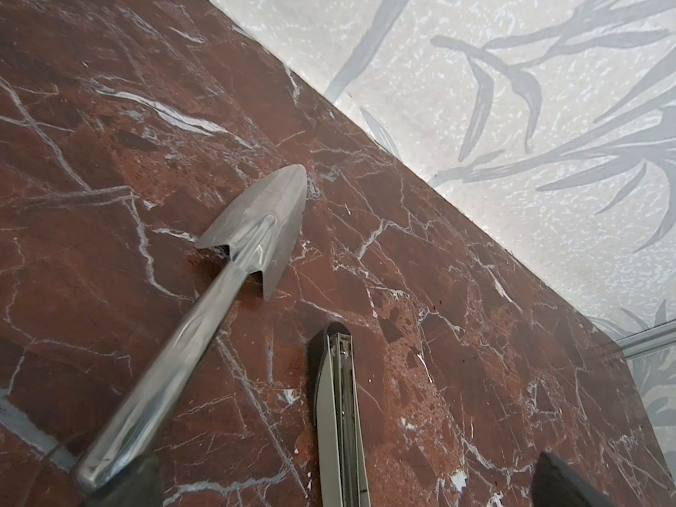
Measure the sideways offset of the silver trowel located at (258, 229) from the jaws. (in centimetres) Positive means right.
-6.0
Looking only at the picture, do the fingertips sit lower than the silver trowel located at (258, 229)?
yes
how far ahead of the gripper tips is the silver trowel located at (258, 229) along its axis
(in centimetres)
19.5
